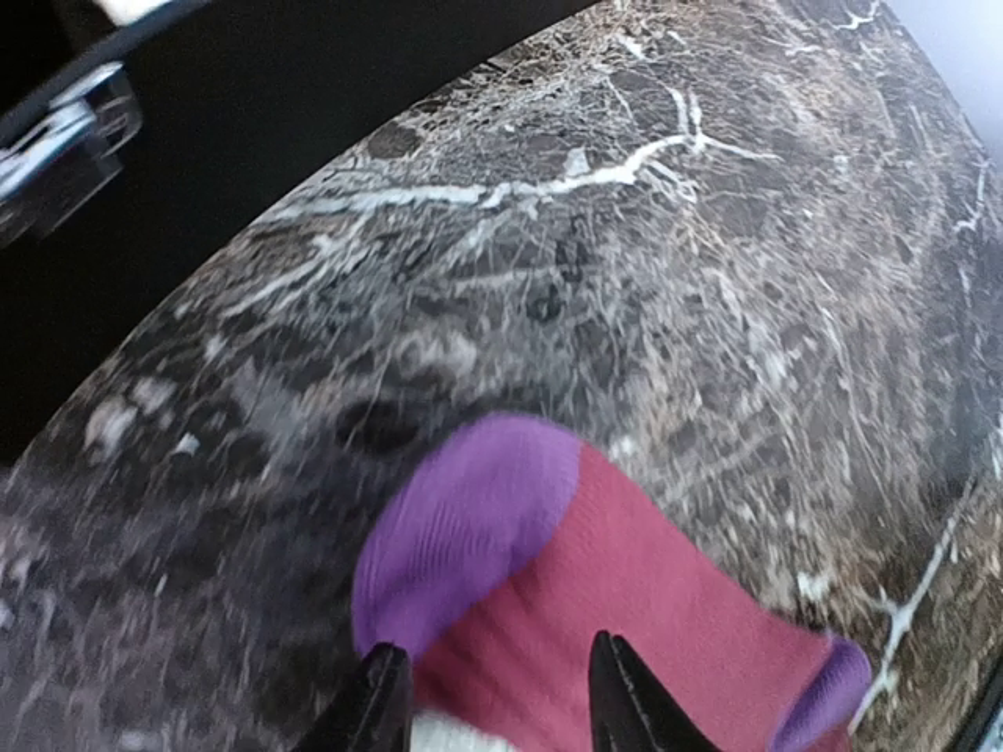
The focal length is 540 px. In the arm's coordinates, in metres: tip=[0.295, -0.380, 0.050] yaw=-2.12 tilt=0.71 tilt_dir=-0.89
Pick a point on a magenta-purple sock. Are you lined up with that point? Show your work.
Magenta-purple sock: pixel (486, 500)
Where the gripper would land if lowered straight down: (461, 624)
Offset right in the picture ~ 0.005 m
Offset up in the picture ~ 0.030 m
Picture right, in the arm's axes = (cos(yaw), sin(yaw)) = (cos(-2.12), sin(-2.12)) = (-0.522, -0.853)
Picture up, in the arm's axes = (-sin(yaw), cos(yaw)) = (0.853, -0.522)
Move = offset right * picture right + offset up * picture up = 0.005 * (-0.522, -0.853) + 0.030 * (0.853, -0.522) = (0.023, -0.020) m
Goal = tip + move = (0.295, -0.380) + (0.023, -0.020) = (0.318, -0.400) m
Length of the move = sqrt(0.023**2 + (-0.020)**2) = 0.030 m
Lined up (within 0.02 m)? 0.030 >= 0.02, so no
